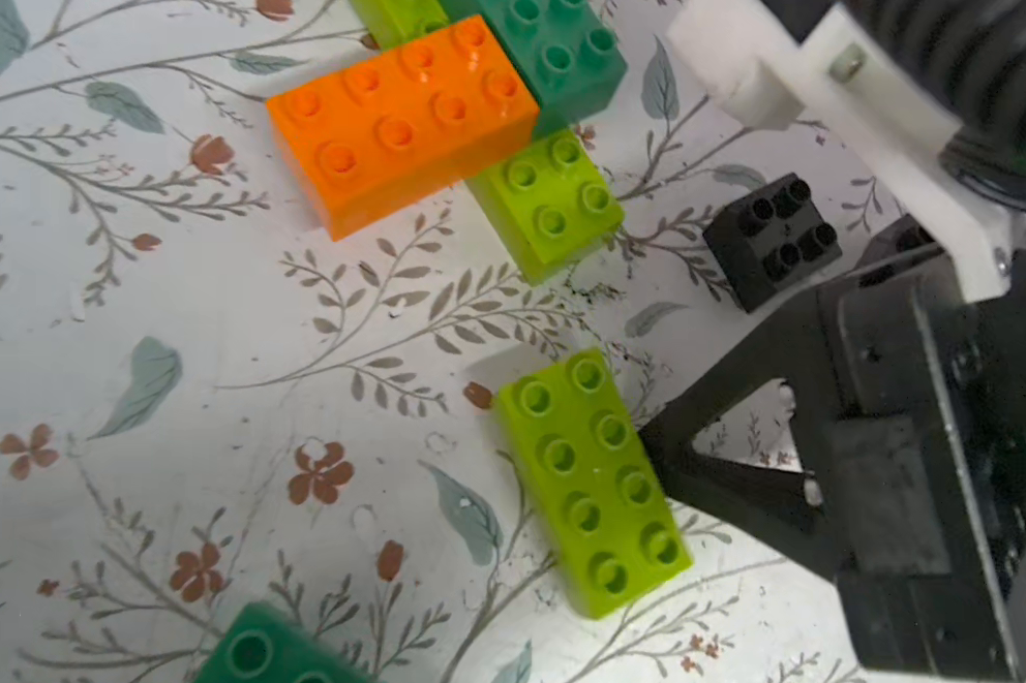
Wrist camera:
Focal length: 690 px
What is the length of the orange brick at its widest or tallest, whichever is longer? Give it in centimetres. Round it.
6 cm
